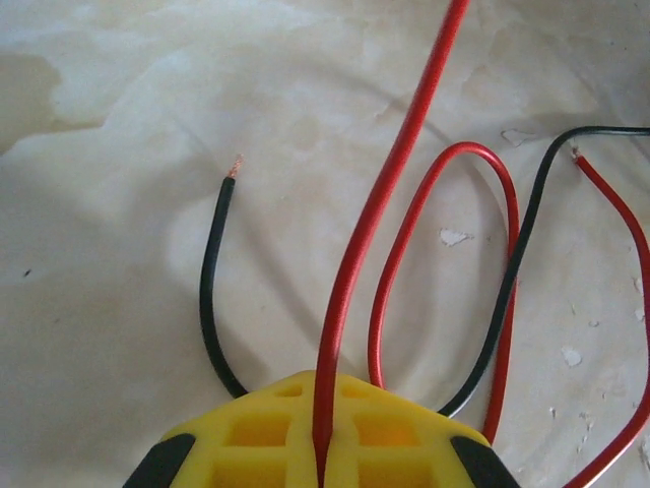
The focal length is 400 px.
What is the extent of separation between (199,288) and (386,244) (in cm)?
5.4

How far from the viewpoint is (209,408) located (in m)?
0.092

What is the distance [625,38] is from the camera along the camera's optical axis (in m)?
0.185

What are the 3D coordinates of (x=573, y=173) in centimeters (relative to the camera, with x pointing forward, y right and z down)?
(15.0, 9.7, -2.8)

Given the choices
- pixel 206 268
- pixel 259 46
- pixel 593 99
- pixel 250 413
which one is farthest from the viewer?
pixel 593 99

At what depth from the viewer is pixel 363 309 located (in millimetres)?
110

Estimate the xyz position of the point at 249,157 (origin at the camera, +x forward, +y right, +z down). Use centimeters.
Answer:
(11.2, -1.9, -2.5)

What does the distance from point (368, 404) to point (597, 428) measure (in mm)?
94

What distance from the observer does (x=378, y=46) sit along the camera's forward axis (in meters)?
0.137

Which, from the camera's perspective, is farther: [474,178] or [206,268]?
[474,178]

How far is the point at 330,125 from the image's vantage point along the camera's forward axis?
123 mm

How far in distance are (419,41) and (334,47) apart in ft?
0.115

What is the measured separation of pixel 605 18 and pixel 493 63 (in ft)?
0.269

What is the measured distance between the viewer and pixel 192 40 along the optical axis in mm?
116

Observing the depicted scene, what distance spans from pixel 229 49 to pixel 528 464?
0.149m

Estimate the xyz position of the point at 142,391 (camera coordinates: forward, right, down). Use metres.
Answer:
(0.089, -0.039, 0.032)

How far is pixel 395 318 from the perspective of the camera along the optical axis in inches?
4.41

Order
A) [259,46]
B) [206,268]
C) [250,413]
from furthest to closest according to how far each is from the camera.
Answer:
[259,46] → [206,268] → [250,413]

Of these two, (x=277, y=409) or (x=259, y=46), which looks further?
(x=259, y=46)

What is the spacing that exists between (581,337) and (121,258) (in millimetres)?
141

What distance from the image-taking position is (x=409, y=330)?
112mm

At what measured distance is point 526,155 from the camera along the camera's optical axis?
14.5cm

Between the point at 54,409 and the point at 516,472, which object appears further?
the point at 516,472
